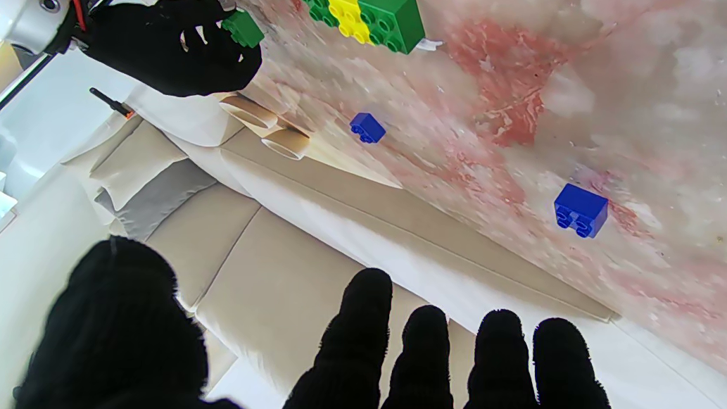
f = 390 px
Based on this photo, what's the distance between the blue brick located at 580,209 and the point at 285,236?
Answer: Best guess: 516 millimetres.
Measure how far the point at 697,398 and the point at 122,224 are from each other.
Answer: My estimate is 955 millimetres.
Work out how far the point at 205,139 is from the point at 199,73.
Answer: My estimate is 447 millimetres.
